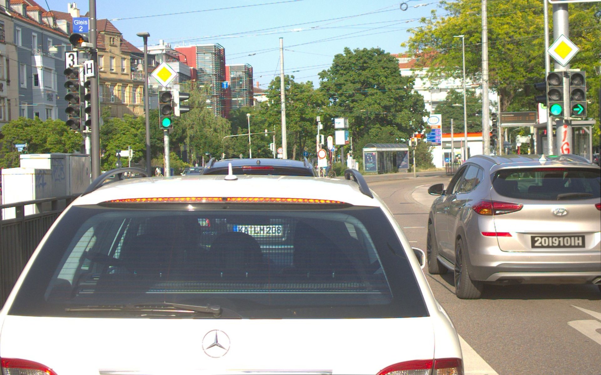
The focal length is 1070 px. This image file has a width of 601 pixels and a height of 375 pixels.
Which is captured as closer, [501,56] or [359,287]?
[359,287]

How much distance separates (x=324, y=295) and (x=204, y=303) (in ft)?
1.51

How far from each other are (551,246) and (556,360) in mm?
2844

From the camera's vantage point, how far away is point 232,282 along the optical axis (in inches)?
135

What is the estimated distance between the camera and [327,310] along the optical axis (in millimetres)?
3346

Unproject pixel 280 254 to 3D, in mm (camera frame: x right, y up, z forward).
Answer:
(-62, -244, 3728)

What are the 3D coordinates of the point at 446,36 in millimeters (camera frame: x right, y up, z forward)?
(9625, 9530, 69935)

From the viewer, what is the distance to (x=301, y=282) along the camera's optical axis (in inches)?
137

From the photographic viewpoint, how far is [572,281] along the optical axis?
36.4 ft

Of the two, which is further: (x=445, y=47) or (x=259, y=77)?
(x=445, y=47)

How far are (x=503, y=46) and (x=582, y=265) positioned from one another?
61123 millimetres

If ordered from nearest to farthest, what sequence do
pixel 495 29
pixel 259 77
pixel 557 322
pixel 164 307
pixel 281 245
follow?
pixel 164 307, pixel 281 245, pixel 557 322, pixel 259 77, pixel 495 29

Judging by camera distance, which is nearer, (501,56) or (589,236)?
(589,236)

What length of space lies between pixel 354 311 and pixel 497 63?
69694 millimetres

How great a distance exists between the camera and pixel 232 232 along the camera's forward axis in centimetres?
361

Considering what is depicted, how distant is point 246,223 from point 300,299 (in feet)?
1.08

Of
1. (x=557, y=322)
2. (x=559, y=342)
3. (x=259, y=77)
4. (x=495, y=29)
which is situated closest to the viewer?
(x=559, y=342)

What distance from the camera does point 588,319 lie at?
1065 cm

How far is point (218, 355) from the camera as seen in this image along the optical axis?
330 centimetres

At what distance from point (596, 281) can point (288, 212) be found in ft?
26.5

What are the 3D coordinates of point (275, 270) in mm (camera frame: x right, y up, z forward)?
(-74, -280, 3491)

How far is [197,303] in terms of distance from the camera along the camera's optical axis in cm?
340

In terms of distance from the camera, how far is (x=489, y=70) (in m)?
74.5
